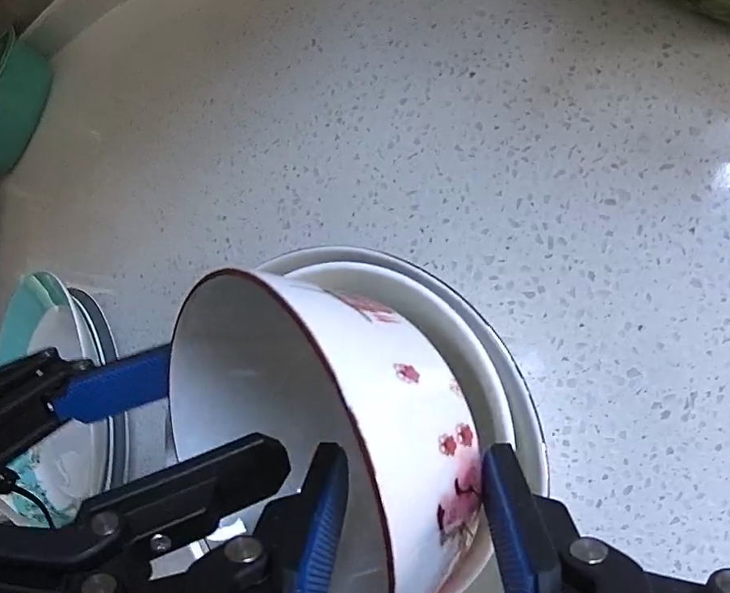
| depth at the spot at pixel [23, 509] (centimeters) | 29.8 |
| the spot at pixel [372, 241] depth (centimeters) | 21.1 |
| distance from the spot at pixel [372, 241] to the spot at pixel [500, 332] (centimeters) | 6.8 |
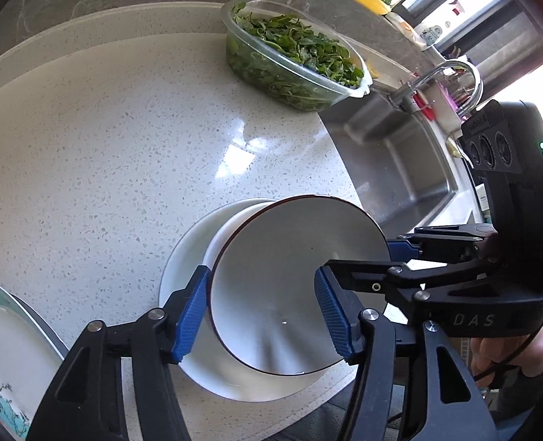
| depth at the spot at pixel [251, 188] (centimeters) | 25.5 |
| the spot at pixel [363, 226] depth (centimeters) | 13.0 |
| distance from the spot at pixel [344, 134] to the spot at pixel [363, 226] (centimeters) | 73.4 |
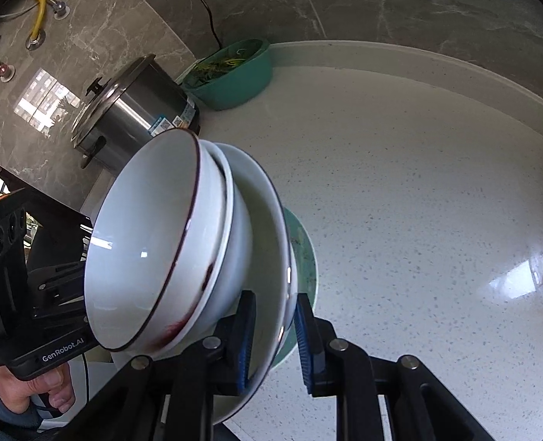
| depth at the spot at pixel [215, 368] (centimeters) | 6.6 |
| the spot at pixel [101, 74] depth (centimeters) | 40.2 |
| distance from the spot at pixel [414, 93] to the spot at pixel [286, 317] (centimeters) | 37.8 |
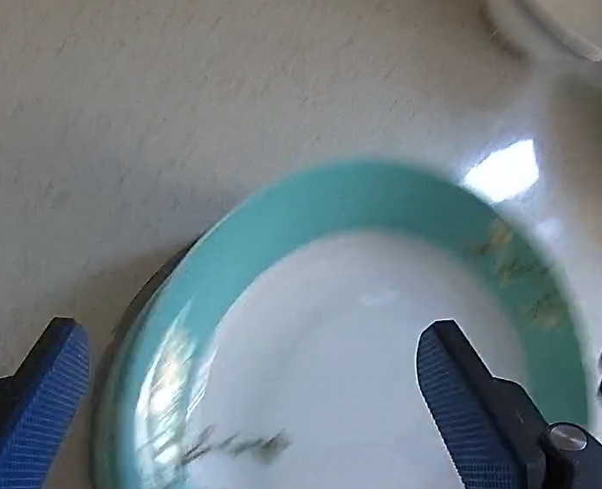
| depth at the spot at pixel [539, 225] (centimeters) | 32.1 |
| the spot at pixel [26, 411] depth (centimeters) | 8.2 |
| distance from the spot at pixel [26, 411] to the spot at pixel [351, 106] (centimeters) | 25.1 |
